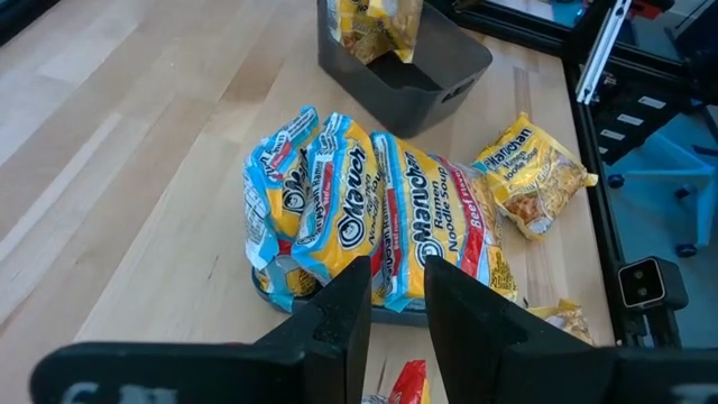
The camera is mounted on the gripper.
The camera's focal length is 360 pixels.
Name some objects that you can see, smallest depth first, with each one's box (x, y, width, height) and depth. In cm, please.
1. ramen noodle packet: [292, 113, 93, 191]; 21.1 cm
2. ramen noodle packet: [243, 107, 76, 204]; 23.0 cm
3. ramen noodle packet: [371, 132, 146, 179]; 25.5 cm
4. small black camera: [618, 257, 70, 54]; 35.5 cm
5. dark gray plastic bin: [317, 0, 176, 138]; 40.7 cm
6. ramen noodle packet: [475, 113, 123, 126]; 40.8 cm
7. ramen noodle packet: [326, 0, 66, 64]; 46.1 cm

